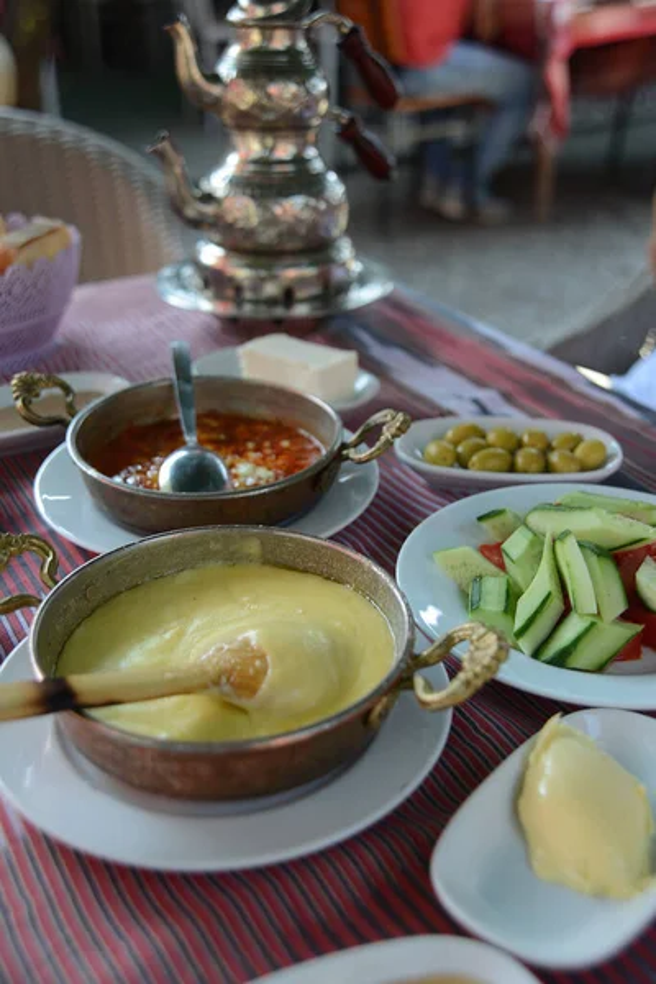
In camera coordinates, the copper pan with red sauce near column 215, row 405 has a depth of 95.6 centimetres.
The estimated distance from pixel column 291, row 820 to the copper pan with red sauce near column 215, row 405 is 36.8 centimetres.
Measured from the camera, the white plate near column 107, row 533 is 84.0 centimetres away.
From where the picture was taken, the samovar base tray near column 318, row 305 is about 117.8 centimetres away.
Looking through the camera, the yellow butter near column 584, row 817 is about 64.6 centimetres away.
